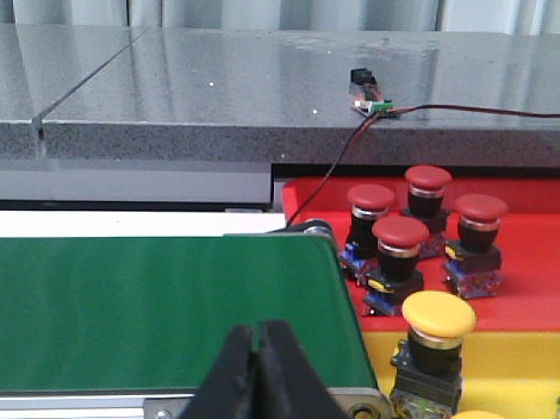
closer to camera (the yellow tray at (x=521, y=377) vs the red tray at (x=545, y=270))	the yellow tray
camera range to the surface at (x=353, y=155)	57.0 cm
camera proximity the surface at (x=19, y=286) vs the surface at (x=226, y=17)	the surface at (x=19, y=286)
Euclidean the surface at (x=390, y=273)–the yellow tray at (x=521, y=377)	10.4 cm
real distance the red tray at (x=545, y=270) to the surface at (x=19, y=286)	41.2 cm
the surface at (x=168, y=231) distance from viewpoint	56.0 cm
